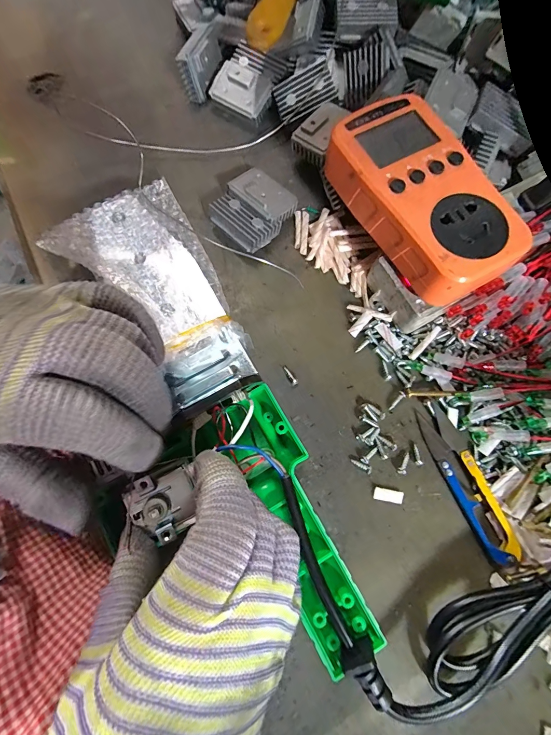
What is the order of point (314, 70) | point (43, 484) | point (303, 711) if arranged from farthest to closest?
1. point (314, 70)
2. point (303, 711)
3. point (43, 484)

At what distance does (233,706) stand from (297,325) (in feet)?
0.636

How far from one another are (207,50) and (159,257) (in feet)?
0.625

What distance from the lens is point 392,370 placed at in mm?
231

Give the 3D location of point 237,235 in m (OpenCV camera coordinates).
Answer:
(-0.027, -0.093, 0.233)

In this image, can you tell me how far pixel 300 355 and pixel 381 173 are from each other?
12.0cm

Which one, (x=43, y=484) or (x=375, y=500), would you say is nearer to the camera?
(x=43, y=484)

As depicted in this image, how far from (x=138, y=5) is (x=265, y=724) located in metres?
0.552

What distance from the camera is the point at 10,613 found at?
153 millimetres

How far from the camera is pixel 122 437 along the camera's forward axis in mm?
126

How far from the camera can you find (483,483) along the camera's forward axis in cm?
20.9

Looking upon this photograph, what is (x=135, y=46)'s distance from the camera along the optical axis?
0.297 m

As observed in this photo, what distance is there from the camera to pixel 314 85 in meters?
0.256

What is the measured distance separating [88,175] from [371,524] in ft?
1.070

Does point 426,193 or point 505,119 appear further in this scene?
point 505,119

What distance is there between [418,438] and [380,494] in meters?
0.046

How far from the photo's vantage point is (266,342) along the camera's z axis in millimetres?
233

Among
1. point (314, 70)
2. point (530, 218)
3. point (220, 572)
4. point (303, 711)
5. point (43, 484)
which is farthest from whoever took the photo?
point (314, 70)

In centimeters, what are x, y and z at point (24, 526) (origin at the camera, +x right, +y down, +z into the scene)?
(-14.5, 9.2, 19.1)

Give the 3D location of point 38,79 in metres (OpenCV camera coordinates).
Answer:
(-0.200, -0.243, 0.278)

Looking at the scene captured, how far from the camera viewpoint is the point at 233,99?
10.52 inches

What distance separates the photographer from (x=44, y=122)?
0.876ft

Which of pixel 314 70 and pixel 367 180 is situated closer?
pixel 367 180
